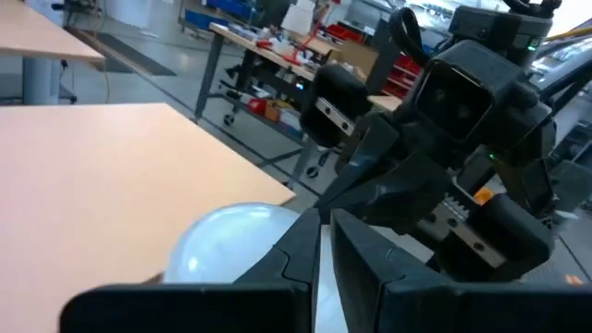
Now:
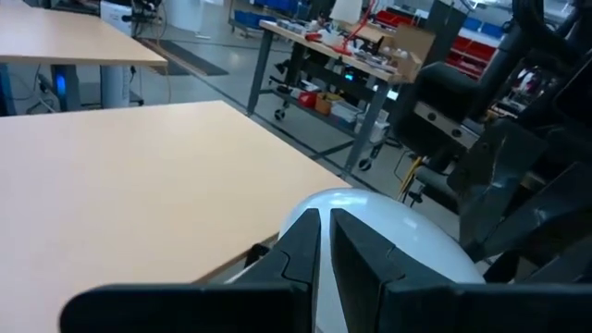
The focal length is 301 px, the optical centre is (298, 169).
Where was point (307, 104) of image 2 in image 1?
[257, 110]
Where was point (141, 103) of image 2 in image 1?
[73, 100]
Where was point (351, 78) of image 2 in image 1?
[301, 87]
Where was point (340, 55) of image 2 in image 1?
[290, 65]
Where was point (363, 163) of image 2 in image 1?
[310, 170]
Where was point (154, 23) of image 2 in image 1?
[91, 14]
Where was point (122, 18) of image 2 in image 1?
[52, 5]
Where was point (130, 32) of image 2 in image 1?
[62, 22]
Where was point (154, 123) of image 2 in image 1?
[85, 124]
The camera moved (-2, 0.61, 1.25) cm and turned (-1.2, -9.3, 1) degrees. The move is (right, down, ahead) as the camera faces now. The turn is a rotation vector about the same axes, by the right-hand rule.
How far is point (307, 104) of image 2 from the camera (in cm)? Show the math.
In image 1: (257, 110)
Lens distortion: small
Without the rotation = (257, 110) rotated by (1.2, 9.3, -1) degrees = (305, 104)
Shift in x = 305 - 307 = -2 px, too small to triangulate
Estimated depth ≈ 265.4 cm
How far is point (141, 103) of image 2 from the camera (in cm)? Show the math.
In image 1: (73, 100)
Lens distortion: small
Without the rotation = (73, 100) rotated by (1.2, 9.3, -1) degrees = (140, 104)
Shift in x = 140 - 141 = -1 px, too small to triangulate
Estimated depth ≈ 235.3 cm
